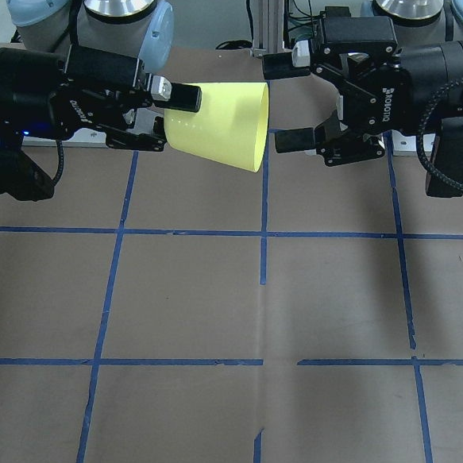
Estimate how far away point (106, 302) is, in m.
0.893
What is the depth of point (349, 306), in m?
0.904
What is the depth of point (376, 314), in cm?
90.1
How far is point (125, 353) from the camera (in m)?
0.845
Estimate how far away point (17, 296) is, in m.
0.890
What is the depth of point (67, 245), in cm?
94.2
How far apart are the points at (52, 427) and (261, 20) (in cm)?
84.5
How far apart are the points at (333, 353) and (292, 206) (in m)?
0.289
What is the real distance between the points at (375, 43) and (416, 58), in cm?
5.1
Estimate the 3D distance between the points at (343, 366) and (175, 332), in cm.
26.8
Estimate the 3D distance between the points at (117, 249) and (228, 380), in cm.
30.7
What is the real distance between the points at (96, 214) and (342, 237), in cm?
43.6
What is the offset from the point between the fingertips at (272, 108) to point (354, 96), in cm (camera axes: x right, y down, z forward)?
7.0, -0.1, -2.7
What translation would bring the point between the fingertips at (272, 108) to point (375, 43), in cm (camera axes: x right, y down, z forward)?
8.2, -2.8, -6.9
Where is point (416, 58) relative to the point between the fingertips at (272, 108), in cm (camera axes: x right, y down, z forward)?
12.0, -3.0, -3.5
